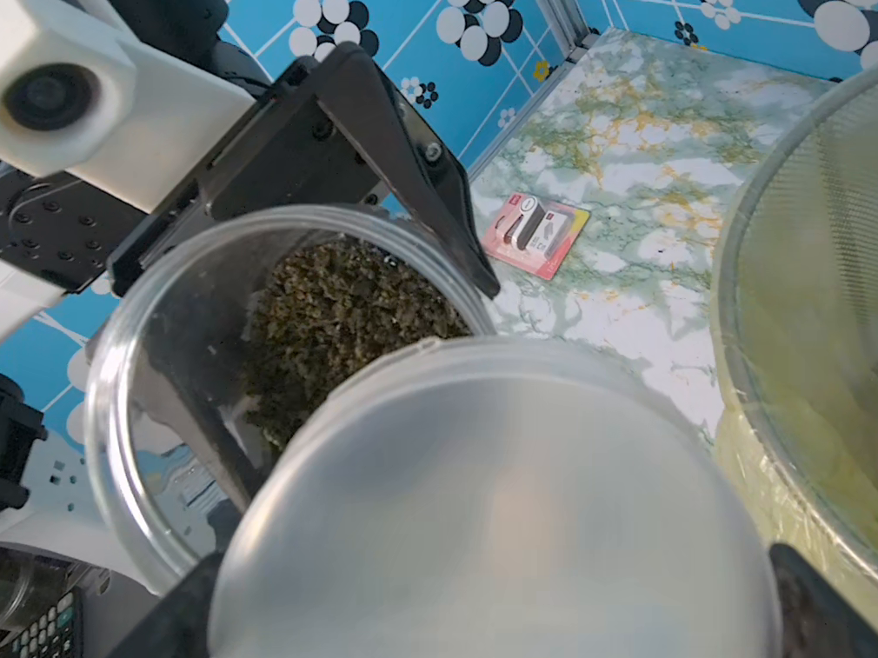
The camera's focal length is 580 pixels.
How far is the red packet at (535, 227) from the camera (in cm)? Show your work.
Real size ≈ 9.3 cm
Edge pixels: (512, 265), (551, 201)
Apparent size = sqrt((551 - 512)^2 + (265 - 201)^2) = 75 px
Distance = focal length * real size / apparent size = 580 * 9.3 / 75 = 71.9 cm
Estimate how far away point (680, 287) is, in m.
0.594
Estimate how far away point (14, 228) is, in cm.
24.4
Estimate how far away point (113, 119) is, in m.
0.145
